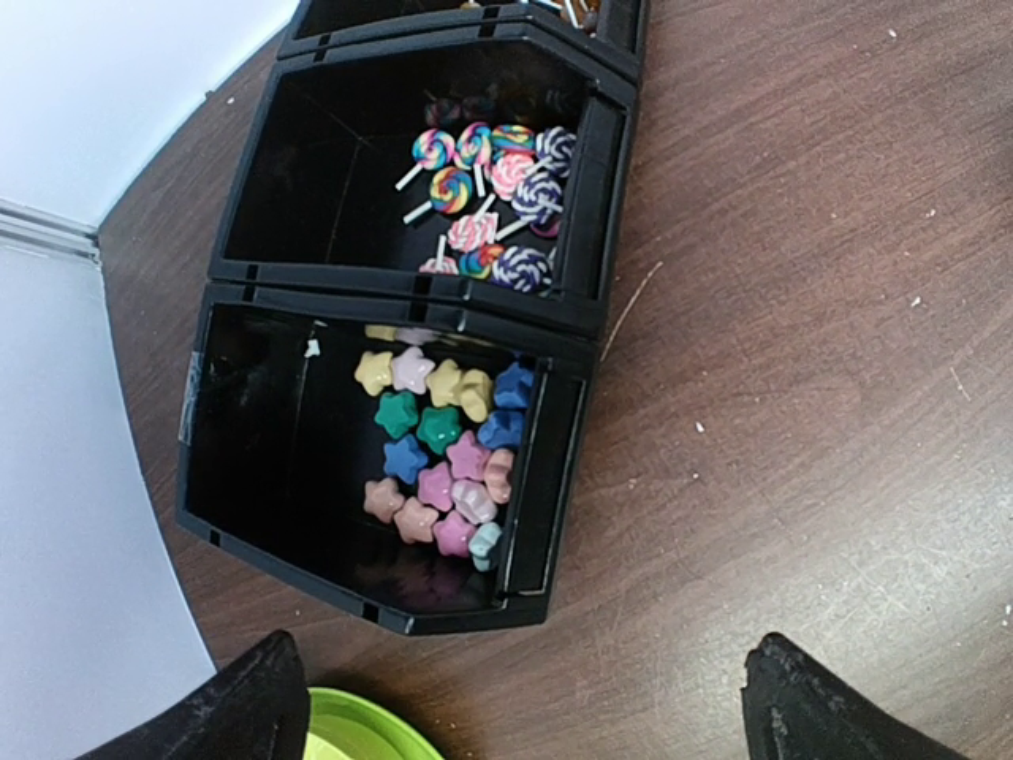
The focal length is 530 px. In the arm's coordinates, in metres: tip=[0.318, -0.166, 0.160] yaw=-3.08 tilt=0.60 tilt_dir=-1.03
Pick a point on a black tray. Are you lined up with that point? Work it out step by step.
Black tray: at (282, 439)
Going straight down, the gripper lands at: (625, 544)
Error right in the image: about -0.185 m
Error up in the image: about 0.047 m
Image right, in the arm's axes = (cos(yaw), sin(yaw)) = (cos(-3.08), sin(-3.08)) = (-0.998, -0.062)
Image up, in the arm's axes = (-sin(yaw), cos(yaw)) = (0.062, -0.998)
Move = error right * image right + error up * image up = -0.185 * (-0.998, -0.062) + 0.047 * (0.062, -0.998) = (0.188, -0.035) m
Goal = tip + move = (0.318, -0.166) + (0.188, -0.035) = (0.506, -0.201) m
Distance to move = sqrt(0.188^2 + (-0.035)^2) = 0.191 m
Lined up (within 0.02 m)? 0.191 >= 0.02, so no
